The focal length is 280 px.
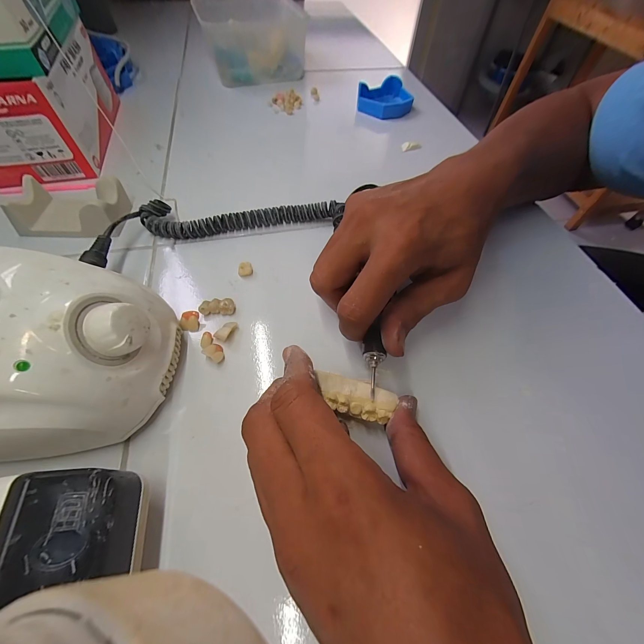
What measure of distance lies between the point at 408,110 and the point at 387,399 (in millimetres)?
434

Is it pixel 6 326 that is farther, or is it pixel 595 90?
pixel 595 90

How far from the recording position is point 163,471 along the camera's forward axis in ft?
0.55

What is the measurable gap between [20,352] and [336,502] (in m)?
0.15

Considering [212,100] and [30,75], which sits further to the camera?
[212,100]

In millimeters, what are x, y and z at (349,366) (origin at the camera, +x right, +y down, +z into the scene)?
(20, 33, 207)

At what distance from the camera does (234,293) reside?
0.782 ft

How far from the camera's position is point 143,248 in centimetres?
26.3

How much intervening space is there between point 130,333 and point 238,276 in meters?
0.11

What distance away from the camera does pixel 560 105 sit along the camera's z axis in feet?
0.90

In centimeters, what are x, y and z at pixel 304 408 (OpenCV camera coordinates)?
(-0.8, 3.8, 12.3)

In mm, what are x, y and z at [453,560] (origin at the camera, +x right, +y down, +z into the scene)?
(45, 81, 97)

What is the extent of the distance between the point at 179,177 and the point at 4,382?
625mm

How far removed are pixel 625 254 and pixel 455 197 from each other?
0.53 metres

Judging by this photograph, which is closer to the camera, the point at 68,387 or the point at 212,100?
the point at 68,387

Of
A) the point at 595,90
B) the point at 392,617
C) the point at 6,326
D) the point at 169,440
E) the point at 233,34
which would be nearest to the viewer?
the point at 392,617

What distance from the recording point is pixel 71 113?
28.2 centimetres

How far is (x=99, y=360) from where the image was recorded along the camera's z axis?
14.9cm

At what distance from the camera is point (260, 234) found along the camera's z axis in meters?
0.28

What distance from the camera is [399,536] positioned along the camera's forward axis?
0.10 m

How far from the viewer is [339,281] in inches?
7.55

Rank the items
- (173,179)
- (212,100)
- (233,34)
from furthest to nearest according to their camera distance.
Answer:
(173,179), (212,100), (233,34)

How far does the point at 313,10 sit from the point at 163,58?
1.480 feet
